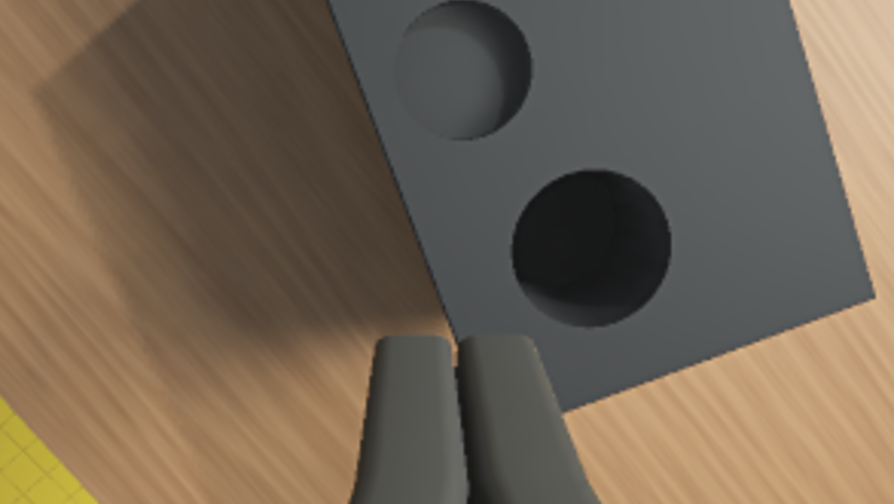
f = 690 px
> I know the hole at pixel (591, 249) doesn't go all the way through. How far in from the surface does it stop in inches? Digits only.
1.0
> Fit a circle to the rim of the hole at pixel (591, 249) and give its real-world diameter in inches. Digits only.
1.0
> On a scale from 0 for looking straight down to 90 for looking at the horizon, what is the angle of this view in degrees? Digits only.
13
